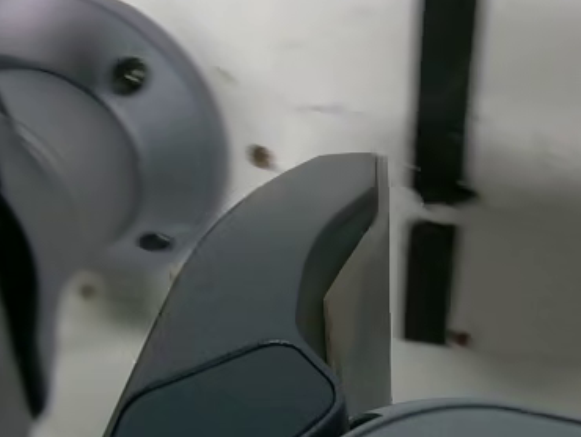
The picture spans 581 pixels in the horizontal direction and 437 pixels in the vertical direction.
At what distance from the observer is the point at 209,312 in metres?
0.082

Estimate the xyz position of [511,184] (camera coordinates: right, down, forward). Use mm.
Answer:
(75, -12, 201)

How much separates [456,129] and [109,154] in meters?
0.113

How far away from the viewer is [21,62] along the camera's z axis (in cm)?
20.4

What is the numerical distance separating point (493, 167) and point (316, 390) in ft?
0.497

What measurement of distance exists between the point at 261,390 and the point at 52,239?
0.124 meters

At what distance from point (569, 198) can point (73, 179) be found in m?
0.158

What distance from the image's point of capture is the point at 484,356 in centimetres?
23.7

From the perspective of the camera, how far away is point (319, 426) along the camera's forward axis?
0.065m

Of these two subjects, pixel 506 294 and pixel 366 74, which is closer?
pixel 366 74

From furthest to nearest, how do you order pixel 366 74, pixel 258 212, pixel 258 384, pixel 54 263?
pixel 366 74, pixel 54 263, pixel 258 212, pixel 258 384

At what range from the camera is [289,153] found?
0.719 feet

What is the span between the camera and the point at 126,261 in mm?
256

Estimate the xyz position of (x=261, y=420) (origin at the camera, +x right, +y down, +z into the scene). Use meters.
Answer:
(-0.003, 0.022, 0.067)

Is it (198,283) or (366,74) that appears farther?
(366,74)

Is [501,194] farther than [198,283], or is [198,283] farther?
[501,194]

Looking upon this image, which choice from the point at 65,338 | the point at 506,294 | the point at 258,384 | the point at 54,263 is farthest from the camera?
the point at 65,338

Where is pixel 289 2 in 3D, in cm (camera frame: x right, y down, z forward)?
(0.0, -6.7, 19.5)

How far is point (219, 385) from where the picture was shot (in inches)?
2.83

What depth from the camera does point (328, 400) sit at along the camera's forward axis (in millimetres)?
68

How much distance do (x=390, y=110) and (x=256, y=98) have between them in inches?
1.80

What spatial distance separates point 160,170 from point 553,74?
0.443 ft

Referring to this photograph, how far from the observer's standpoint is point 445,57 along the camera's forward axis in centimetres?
18.8
